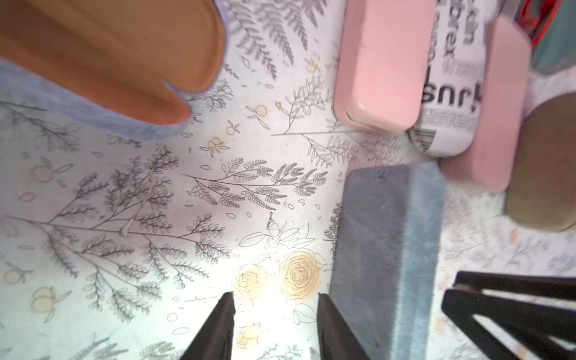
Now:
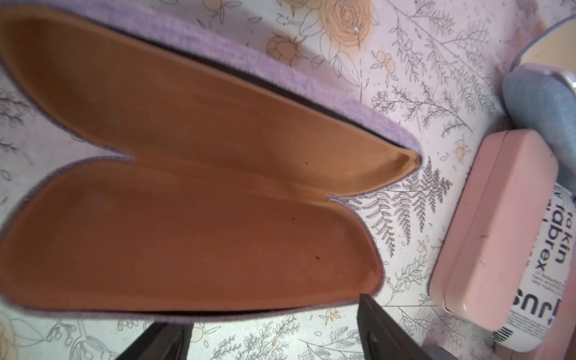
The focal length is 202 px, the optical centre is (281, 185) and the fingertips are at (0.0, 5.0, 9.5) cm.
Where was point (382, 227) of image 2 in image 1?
[251, 46]
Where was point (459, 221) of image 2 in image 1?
[347, 31]
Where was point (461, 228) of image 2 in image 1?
[348, 33]
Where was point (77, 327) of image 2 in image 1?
out of view
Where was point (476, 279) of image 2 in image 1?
[362, 66]
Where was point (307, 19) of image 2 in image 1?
out of view
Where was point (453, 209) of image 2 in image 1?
[341, 22]
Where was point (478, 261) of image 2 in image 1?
[360, 46]
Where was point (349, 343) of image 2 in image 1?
[249, 176]
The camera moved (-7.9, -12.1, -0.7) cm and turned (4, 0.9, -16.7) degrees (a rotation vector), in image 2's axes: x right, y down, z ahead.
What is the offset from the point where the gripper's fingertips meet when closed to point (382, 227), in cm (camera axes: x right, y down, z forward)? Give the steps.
Match in image 1: (251, 46)
Lens distortion: small
With the camera's turn undone = (251, 46) rotated by (-4, -0.9, 16.7) degrees = (287, 63)
Shift in y = 63 - 227 = -164 px
Pixels from centre = 63 - 185 = -122 px
Depth = (focal length * move down - pixels from centre * move ahead) / shift = (202 * (-12.1) - (-122) * (-0.7)) / (-164) = (-2444.2 - 85.4) / (-164) = -2529.6 / (-164) = 15.4 cm
Right of the camera ~ 7.7 cm
Down from the camera ~ 3.0 cm
Offset = (right, down, depth) - fingertips = (7.7, 3.0, 15.4) - (0.0, 5.0, 9.5) = (7.7, -2.0, 5.9) cm
Between the fingers? no
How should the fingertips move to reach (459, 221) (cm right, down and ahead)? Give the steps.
Match in image 1: (347, 31)
Lens distortion: small
With the camera's turn undone = (347, 31) rotated by (-4, -0.9, 16.7) degrees = (378, 76)
Shift in y = 76 - 221 = -145 px
Pixels from centre = 76 - 185 = -109 px
Depth = (focal length * move down - pixels from centre * move ahead) / shift = (202 * (-12.1) - (-109) * (-0.7)) / (-145) = (-2444.2 - 76.3) / (-145) = -2520.5 / (-145) = 17.4 cm
Right of the camera ~ 15.4 cm
Down from the camera ~ 2.9 cm
Offset = (right, down, depth) - fingertips = (15.4, 2.9, 17.4) - (0.0, 5.0, 9.5) = (15.4, -2.1, 7.9) cm
Between the fingers? no
